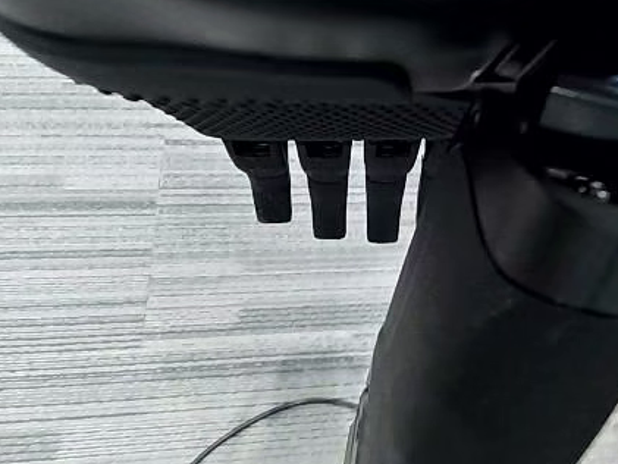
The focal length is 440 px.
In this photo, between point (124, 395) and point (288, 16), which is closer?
point (288, 16)

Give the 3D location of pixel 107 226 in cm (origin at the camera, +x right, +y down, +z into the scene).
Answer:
(-25.6, -0.7, 61.4)

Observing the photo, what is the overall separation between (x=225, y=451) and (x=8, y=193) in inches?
17.33

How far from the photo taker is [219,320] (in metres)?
0.556

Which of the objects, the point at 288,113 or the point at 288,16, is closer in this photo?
the point at 288,16

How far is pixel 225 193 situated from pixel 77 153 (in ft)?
0.704

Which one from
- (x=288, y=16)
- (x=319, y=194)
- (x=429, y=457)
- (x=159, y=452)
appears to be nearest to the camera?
(x=288, y=16)

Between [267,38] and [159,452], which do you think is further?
[159,452]

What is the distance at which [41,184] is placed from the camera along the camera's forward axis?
64.4cm

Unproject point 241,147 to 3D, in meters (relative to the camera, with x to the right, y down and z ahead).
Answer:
(-0.018, -0.024, 0.126)

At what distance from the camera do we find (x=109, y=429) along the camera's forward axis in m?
0.512

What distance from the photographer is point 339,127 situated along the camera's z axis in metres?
0.085

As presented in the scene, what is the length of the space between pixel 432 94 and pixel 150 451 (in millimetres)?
536

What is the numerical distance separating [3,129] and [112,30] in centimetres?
75.1

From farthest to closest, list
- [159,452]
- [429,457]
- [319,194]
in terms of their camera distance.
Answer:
[159,452] → [319,194] → [429,457]

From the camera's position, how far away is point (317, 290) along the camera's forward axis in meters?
0.568

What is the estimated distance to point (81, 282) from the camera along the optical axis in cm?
58.3

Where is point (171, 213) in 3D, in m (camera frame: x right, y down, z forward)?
(-0.180, -0.025, 0.619)

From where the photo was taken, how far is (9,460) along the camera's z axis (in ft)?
1.653

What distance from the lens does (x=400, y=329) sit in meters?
0.076

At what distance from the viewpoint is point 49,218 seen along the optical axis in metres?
0.622

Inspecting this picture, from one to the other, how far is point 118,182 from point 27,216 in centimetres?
11.4
